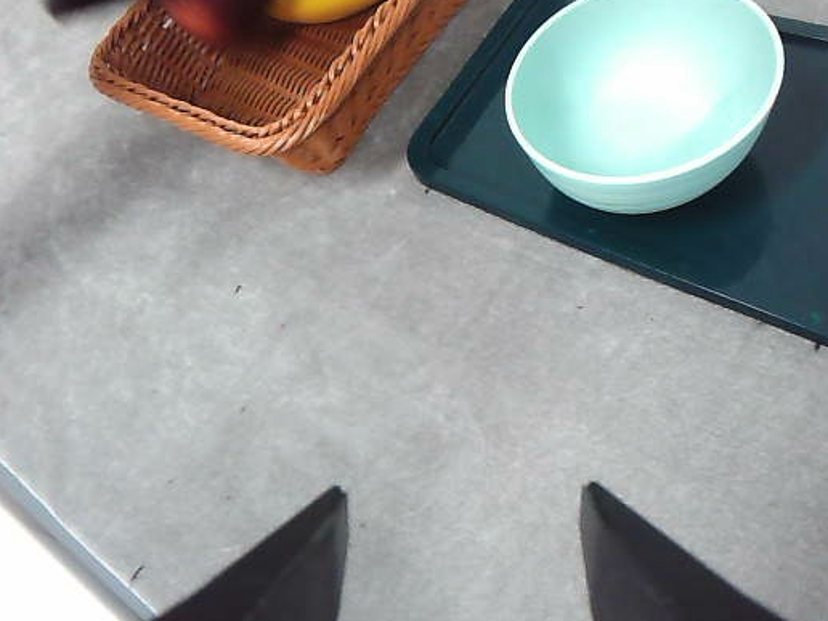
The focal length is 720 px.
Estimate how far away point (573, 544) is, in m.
0.30
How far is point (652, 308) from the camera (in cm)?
33.5
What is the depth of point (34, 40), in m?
0.60
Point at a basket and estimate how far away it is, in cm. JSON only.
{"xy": [275, 97], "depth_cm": 46.9}
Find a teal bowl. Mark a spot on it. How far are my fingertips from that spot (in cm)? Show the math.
Where the fingertips would meet: at (466, 508), depth ≈ 12.3 cm
Teal bowl: at (642, 92), depth ≈ 37.5 cm
Ahead = object depth − fingertip depth = 37.5 − 12.3 = 25.2 cm
Right of the fingertips ≈ 9.3 cm
Down from the fingertips ≈ -15.5 cm
Straight-line distance = √(ahead² + right² + down²) = √(25.2² + 9.3² + (-15.5)²) = 31.0 cm
